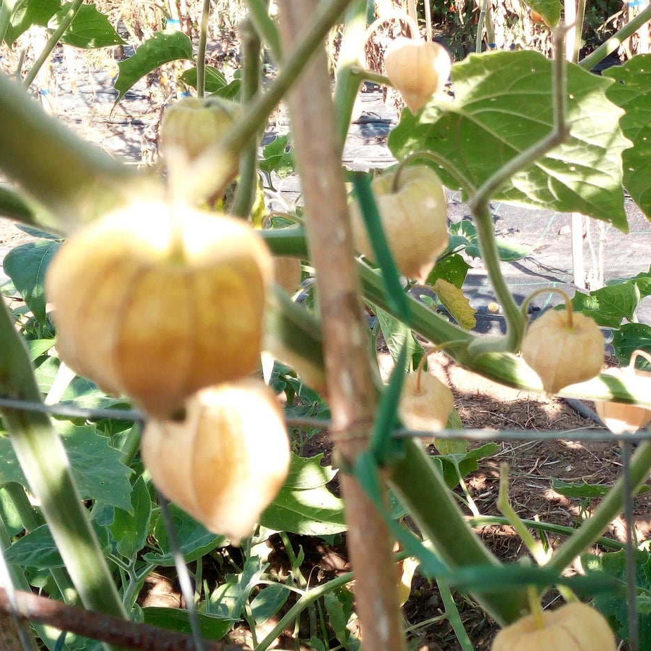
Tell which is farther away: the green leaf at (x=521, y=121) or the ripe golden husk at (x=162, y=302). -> The green leaf is farther.
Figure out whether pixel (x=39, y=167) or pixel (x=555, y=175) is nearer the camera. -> The closer one is pixel (x=39, y=167).
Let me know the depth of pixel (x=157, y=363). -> It's roughly 8.4 inches from the lens.
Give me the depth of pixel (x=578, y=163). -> 17.2 inches from the camera.
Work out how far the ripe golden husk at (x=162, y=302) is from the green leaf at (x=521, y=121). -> Looks like 9.9 inches.
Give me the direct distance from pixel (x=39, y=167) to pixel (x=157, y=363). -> Around 1.7 inches, point to point.
